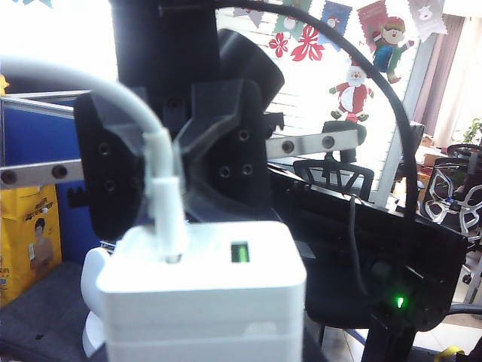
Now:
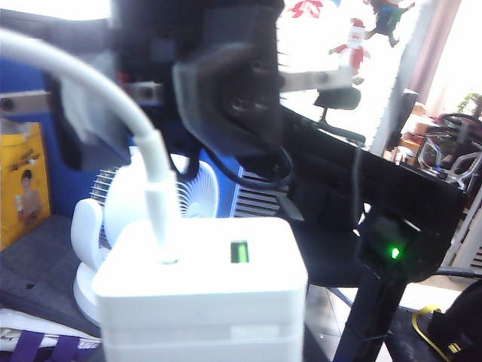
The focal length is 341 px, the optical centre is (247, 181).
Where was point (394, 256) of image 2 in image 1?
[399, 306]
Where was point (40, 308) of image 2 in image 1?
[49, 359]
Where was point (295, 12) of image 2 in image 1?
[298, 55]
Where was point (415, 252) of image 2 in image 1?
[420, 301]
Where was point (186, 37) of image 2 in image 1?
moved
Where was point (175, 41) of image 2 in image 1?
moved
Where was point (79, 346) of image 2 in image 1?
out of view
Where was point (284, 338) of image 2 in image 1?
moved
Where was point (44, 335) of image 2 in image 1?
out of view
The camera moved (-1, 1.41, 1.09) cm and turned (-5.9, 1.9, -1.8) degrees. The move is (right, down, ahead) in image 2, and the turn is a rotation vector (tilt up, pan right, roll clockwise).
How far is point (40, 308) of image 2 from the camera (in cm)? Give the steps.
In image 1: (49, 359)
Lens distortion: small
With the camera's turn undone = (49, 359) rotated by (5.9, -1.9, 1.8) degrees = (38, 313)
Disparity in y = 313 - 308 = 5 px, too small to triangulate
Depth by eye ≈ 59.1 cm
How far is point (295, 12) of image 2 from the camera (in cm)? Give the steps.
In image 1: (298, 55)
Lens distortion: small
With the camera's turn undone = (298, 55) rotated by (5.9, -1.9, 1.8) degrees = (293, 16)
Disparity in y = 16 - 12 = 4 px, too small to triangulate
Depth by eye ≈ 174.8 cm
